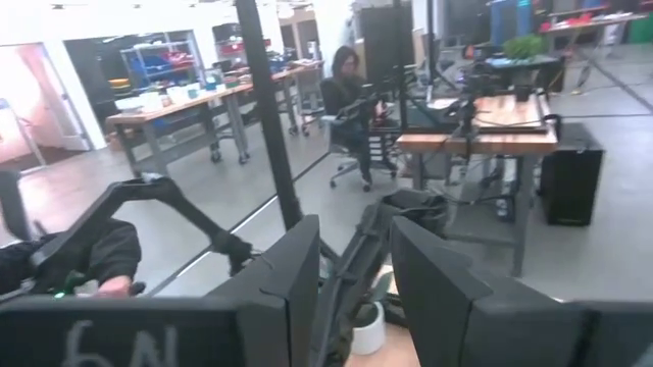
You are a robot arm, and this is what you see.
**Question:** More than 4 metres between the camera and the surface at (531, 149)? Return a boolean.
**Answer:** false

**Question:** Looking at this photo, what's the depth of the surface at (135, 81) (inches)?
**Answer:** I'd say 195.2 inches.

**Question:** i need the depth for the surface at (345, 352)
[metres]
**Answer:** Its depth is about 0.365 metres.

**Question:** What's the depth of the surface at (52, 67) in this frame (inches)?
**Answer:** It's about 188.8 inches away.

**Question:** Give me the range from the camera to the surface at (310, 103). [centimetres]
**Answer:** Roughly 553.0 centimetres.

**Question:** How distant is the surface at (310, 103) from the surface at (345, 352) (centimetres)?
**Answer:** I'd say 538.9 centimetres.

